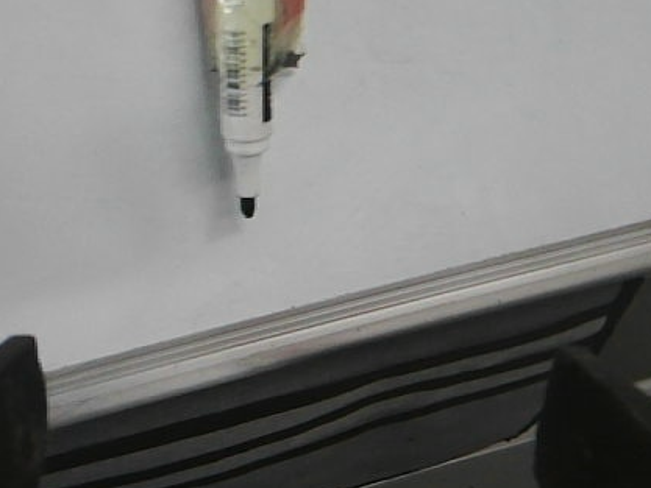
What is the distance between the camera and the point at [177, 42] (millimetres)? 221 millimeters
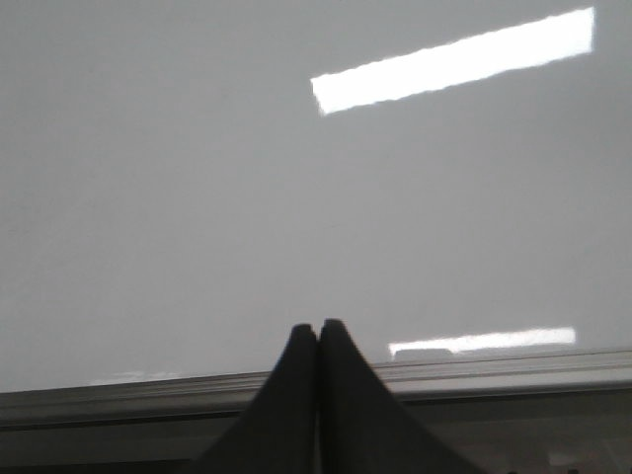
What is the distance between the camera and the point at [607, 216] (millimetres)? 280 millimeters
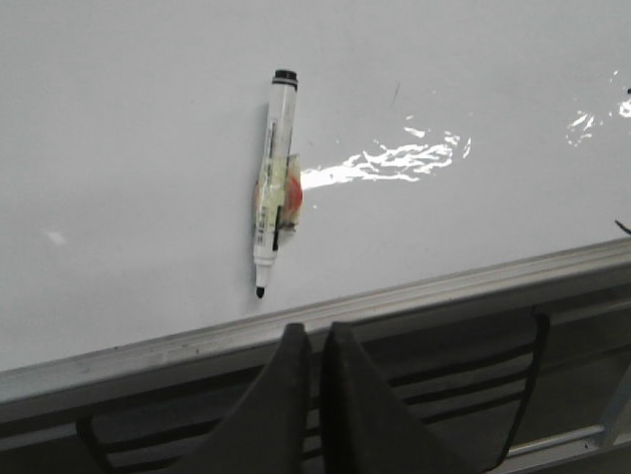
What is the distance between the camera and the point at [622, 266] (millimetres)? 340 millimeters
